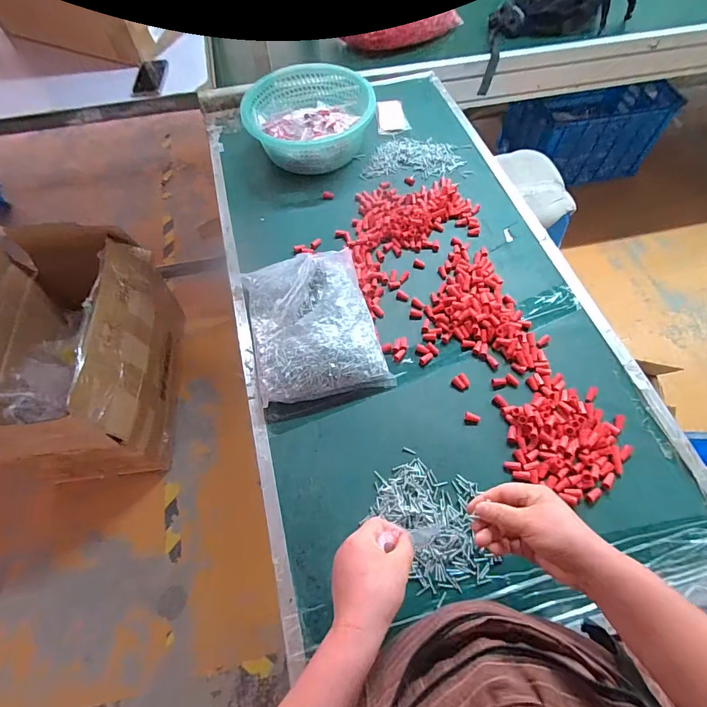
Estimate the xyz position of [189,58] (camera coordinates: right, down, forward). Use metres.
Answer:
(-0.452, -0.812, 1.119)

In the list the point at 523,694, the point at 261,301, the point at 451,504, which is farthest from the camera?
the point at 261,301

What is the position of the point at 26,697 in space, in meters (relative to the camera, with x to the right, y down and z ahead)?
(-0.856, 0.902, 1.064)

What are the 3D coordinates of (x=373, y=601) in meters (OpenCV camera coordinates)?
(0.018, 0.226, 0.371)

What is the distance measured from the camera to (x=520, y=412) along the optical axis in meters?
0.597

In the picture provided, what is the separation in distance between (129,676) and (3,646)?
395 mm

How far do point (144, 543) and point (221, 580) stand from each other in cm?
26.8

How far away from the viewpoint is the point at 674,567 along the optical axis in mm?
514

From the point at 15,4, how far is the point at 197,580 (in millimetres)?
1711

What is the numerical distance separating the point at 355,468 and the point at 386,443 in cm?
5.8

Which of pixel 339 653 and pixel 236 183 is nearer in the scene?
pixel 339 653

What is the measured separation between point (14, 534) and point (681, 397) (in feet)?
7.621

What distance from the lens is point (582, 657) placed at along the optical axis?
12.53 inches

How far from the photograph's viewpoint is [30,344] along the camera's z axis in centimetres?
126.6

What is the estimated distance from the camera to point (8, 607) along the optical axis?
1.191 m

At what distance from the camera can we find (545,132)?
1.706 metres

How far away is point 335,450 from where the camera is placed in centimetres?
59.4

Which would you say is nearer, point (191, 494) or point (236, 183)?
point (236, 183)

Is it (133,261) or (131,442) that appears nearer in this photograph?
(131,442)

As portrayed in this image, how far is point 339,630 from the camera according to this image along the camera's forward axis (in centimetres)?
36.0

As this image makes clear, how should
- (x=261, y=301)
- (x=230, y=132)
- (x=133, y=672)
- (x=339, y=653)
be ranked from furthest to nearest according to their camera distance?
(x=133, y=672) → (x=230, y=132) → (x=261, y=301) → (x=339, y=653)

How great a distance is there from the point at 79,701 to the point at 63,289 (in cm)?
120.3

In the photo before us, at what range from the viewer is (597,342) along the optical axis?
2.211 ft
